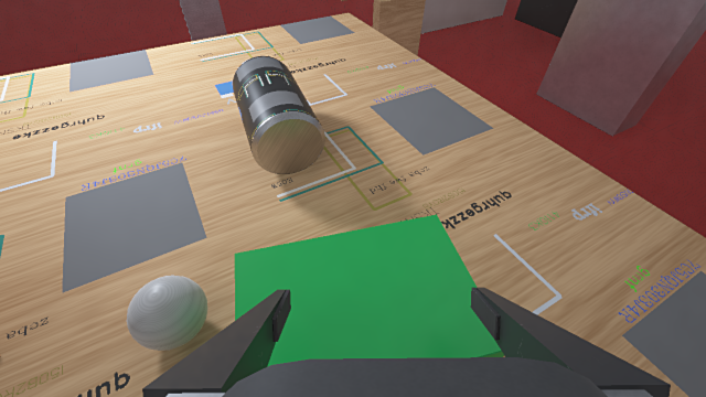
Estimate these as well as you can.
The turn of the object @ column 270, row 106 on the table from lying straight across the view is 68°.
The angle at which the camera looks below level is 46°.
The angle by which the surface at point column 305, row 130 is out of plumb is 0°.
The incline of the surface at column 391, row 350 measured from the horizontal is 0°.
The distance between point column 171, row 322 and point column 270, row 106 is 17.7 cm.
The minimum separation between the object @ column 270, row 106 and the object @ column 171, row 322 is 11.6 cm.
